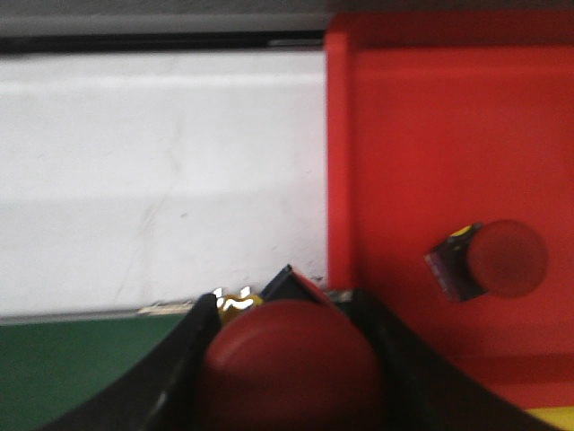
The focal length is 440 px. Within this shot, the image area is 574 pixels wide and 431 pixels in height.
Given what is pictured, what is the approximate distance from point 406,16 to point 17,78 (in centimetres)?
27.2

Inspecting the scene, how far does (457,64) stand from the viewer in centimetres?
32.0

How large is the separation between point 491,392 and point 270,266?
22.7 cm

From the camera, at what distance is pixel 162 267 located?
11.51 inches

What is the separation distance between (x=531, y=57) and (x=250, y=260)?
24.8cm

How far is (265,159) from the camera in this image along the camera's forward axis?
30.9cm

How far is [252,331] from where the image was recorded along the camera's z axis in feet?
0.285

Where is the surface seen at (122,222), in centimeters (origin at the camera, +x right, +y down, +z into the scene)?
(-10.9, 1.1, 29.9)

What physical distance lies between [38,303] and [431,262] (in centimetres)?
25.5

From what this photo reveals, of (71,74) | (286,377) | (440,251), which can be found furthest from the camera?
(71,74)

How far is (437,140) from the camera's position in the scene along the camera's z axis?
31.0 centimetres

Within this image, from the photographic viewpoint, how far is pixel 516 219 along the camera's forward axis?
0.977 feet

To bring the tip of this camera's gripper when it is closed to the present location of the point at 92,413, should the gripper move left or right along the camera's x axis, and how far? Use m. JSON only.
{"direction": "left", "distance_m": 0.031}

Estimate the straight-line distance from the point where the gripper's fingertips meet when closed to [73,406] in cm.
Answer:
15.6

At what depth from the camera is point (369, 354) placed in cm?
8.9

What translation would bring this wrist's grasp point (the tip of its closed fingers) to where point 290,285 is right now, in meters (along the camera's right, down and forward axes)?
(-0.001, -0.007, 0.019)

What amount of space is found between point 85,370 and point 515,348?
250mm

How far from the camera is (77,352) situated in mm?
218

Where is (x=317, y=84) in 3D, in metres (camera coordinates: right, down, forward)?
(0.024, -0.087, 0.321)

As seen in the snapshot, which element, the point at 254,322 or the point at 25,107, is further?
the point at 25,107

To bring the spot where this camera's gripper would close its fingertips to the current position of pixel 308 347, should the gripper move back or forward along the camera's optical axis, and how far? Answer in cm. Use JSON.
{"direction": "back", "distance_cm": 3.2}

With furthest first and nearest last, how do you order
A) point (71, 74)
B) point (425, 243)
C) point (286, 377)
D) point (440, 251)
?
1. point (71, 74)
2. point (425, 243)
3. point (440, 251)
4. point (286, 377)

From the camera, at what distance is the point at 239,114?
1.034 feet

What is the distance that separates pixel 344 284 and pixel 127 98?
0.200m

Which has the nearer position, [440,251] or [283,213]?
[440,251]

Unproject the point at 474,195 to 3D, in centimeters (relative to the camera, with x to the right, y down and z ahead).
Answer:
(12.9, -0.7, 30.1)
